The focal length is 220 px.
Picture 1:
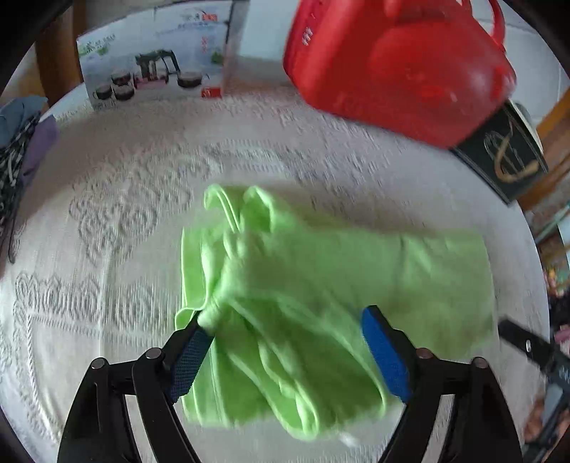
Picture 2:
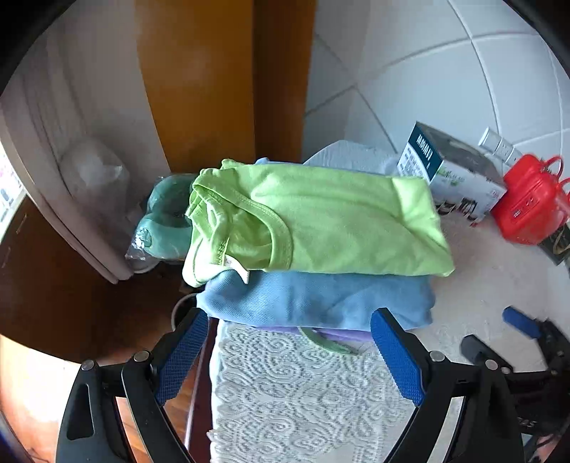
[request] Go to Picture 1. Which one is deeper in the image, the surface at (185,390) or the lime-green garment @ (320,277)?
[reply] the lime-green garment @ (320,277)
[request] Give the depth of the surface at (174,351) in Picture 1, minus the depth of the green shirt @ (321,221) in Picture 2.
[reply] -131 millimeters
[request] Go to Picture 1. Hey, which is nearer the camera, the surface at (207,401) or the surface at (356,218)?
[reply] the surface at (207,401)
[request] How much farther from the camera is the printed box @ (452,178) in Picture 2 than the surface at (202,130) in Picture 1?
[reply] 145 millimeters
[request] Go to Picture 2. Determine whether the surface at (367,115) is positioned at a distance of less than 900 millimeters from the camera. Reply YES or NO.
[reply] YES
